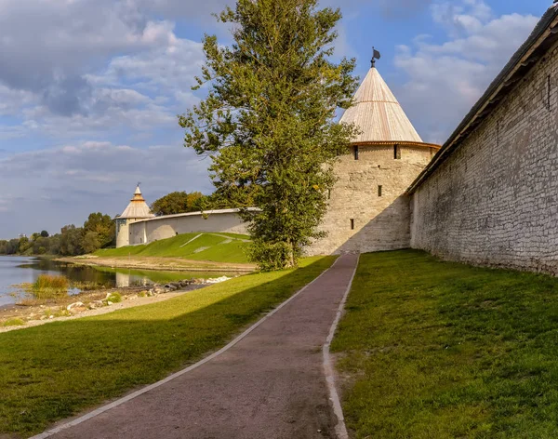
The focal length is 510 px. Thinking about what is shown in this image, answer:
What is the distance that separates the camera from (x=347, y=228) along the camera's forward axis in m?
40.0

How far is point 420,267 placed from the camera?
2038 centimetres

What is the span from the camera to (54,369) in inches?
308

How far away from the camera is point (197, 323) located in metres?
11.6

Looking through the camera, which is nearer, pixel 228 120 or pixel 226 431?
pixel 226 431

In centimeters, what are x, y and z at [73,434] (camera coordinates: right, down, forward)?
(-206, 215, 512)

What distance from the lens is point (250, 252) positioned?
25281 mm

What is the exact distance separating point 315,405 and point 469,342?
2658 mm

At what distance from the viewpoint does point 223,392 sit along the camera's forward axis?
6.41 m

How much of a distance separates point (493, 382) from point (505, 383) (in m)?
0.17

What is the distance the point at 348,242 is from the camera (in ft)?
132

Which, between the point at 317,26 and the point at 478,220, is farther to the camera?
the point at 317,26

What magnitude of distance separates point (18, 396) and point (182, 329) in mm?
4655

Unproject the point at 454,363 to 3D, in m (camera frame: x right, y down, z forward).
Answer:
(2.24, 1.83, 6.54)

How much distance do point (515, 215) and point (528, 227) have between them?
1.12m

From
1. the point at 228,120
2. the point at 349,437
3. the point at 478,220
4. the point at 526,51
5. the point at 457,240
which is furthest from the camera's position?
the point at 228,120

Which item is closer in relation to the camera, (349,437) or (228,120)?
(349,437)

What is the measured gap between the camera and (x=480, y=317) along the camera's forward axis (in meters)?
8.39

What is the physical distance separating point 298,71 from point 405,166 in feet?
54.2

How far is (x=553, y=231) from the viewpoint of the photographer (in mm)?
10523

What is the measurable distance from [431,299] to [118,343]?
6.69 metres

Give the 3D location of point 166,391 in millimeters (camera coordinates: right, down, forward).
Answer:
(-1445, 2195, 6547)

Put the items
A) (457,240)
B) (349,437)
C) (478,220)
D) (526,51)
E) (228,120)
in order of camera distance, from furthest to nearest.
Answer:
(228,120), (457,240), (478,220), (526,51), (349,437)
